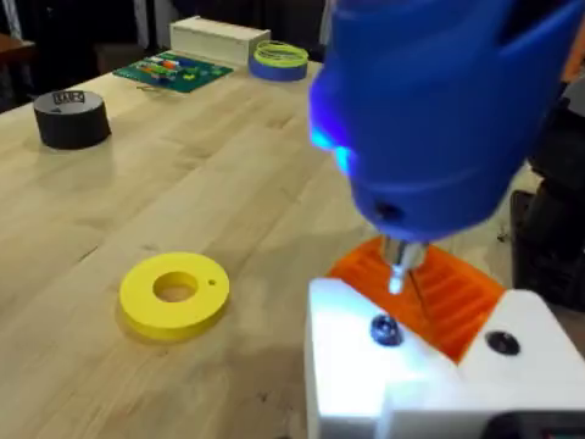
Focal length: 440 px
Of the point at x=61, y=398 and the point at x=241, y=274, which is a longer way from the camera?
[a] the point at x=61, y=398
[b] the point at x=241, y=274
b
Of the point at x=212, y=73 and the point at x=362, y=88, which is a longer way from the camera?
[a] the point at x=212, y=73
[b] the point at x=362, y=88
a
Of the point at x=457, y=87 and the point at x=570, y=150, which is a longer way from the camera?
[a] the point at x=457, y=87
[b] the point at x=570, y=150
b
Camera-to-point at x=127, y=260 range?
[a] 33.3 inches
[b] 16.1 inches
b
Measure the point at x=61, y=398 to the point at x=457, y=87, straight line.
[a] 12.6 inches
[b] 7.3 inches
a
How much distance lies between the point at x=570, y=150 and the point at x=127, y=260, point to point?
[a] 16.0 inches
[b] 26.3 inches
a
